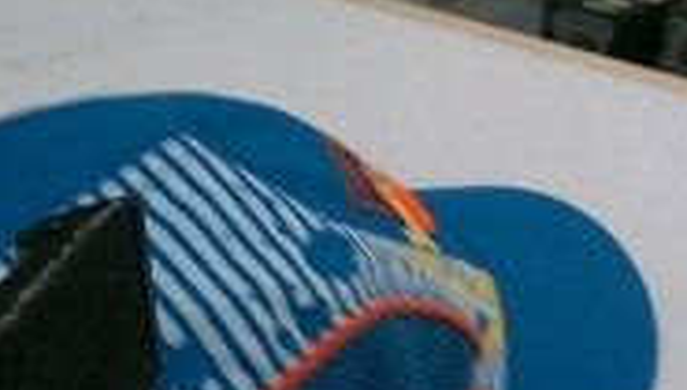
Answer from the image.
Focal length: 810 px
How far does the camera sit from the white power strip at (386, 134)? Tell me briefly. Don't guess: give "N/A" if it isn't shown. N/A
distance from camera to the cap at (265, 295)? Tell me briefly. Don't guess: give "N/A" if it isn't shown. The cap at (265, 295) lies at roughly 125 mm from the camera.
